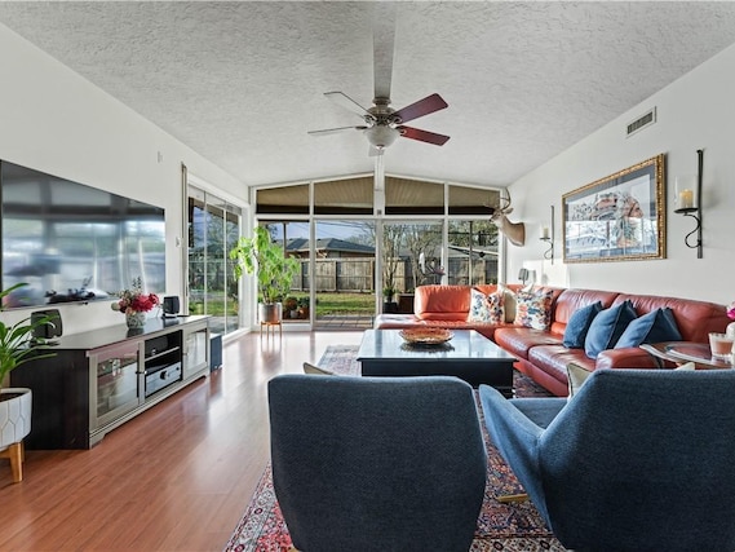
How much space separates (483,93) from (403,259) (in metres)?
4.00

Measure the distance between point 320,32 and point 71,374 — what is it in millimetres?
2787

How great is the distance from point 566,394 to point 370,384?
253cm

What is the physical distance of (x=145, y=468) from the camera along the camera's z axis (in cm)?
239

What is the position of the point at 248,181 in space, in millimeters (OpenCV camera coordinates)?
(-1977, -1576, 7085)

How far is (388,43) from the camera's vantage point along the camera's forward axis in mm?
2696

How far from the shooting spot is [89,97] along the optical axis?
338 cm

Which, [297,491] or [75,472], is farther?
[75,472]

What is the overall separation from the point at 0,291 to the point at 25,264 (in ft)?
0.70

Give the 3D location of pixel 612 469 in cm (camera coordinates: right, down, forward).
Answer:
(72, 57, 120)

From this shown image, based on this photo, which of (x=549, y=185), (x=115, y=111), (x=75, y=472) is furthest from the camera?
(x=549, y=185)

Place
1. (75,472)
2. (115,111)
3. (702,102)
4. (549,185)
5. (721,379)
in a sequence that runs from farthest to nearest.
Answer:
(549,185) → (115,111) → (702,102) → (75,472) → (721,379)

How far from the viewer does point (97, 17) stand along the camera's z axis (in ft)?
8.64

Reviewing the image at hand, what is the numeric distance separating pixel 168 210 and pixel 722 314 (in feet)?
16.3

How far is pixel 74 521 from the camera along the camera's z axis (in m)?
1.90

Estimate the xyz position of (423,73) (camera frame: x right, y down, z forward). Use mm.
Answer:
(481, -1742, 3586)

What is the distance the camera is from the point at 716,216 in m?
2.85

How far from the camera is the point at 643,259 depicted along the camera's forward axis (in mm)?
3597

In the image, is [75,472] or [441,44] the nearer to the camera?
[75,472]

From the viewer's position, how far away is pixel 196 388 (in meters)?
3.97

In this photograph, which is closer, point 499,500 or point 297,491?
point 297,491

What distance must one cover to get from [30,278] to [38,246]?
217 millimetres

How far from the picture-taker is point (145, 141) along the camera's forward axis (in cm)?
417
